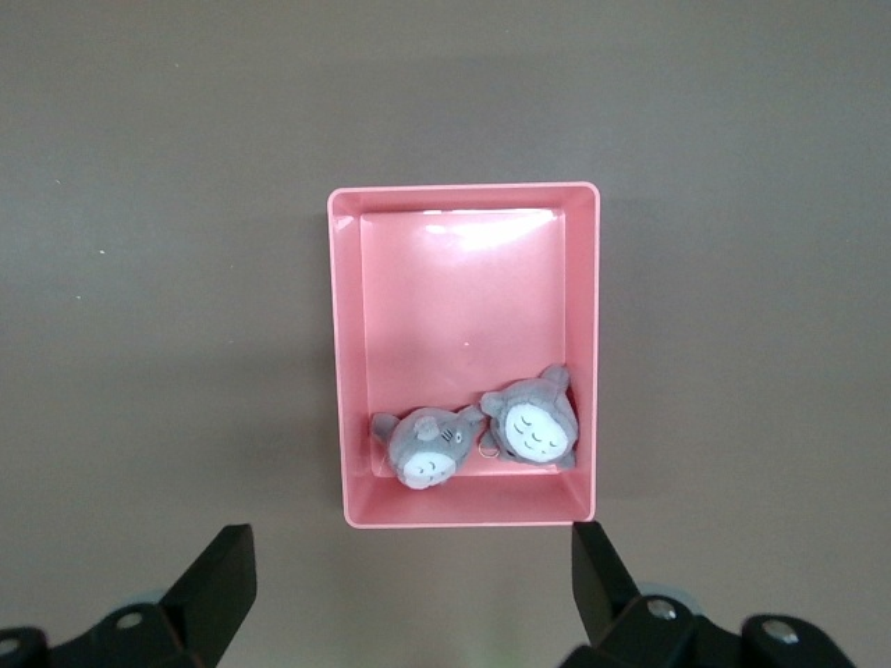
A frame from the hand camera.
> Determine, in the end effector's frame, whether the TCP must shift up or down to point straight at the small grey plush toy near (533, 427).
down
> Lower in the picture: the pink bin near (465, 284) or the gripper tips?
the gripper tips
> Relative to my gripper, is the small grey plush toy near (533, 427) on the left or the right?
right
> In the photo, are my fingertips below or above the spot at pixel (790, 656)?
above
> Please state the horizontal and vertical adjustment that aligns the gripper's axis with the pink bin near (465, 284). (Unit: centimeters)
3.3 cm right, then 6.6 cm up
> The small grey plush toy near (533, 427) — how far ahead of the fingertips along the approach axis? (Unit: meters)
~0.361 m
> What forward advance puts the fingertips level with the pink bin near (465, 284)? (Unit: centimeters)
~43.0 cm
